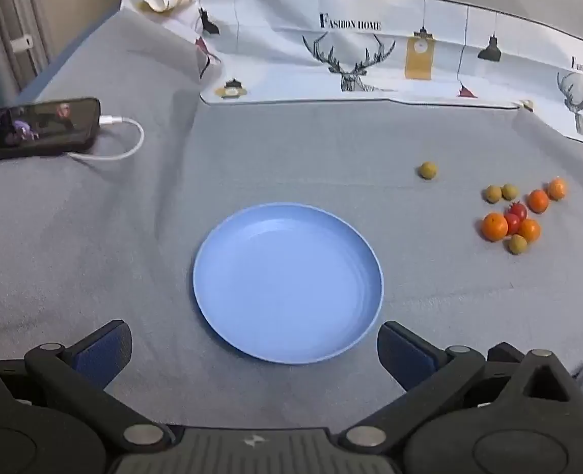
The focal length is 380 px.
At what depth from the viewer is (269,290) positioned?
1.323 feet

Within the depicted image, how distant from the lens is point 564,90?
27.95 inches

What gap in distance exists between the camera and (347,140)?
0.594 meters

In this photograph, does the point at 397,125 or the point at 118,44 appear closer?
the point at 118,44

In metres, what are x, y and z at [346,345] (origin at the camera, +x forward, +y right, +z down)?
(0.356, 0.055, 0.105)

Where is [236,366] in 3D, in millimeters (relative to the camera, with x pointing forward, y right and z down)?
(344, -51, 123)

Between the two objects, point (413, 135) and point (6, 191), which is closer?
point (6, 191)

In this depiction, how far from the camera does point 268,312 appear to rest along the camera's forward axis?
386 millimetres

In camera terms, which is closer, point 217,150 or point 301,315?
point 301,315

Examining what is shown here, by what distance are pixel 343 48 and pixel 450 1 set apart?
10.16 inches

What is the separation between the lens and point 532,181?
1.887 ft

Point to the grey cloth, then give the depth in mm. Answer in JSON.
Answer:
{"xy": [63, 250], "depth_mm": 261}

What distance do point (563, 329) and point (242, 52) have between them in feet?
2.372

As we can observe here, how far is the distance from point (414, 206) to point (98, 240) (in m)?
0.407

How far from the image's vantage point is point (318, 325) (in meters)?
0.383

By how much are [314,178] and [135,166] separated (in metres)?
0.254

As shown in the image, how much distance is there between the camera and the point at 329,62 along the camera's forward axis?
0.717 meters

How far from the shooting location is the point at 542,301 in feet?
1.404
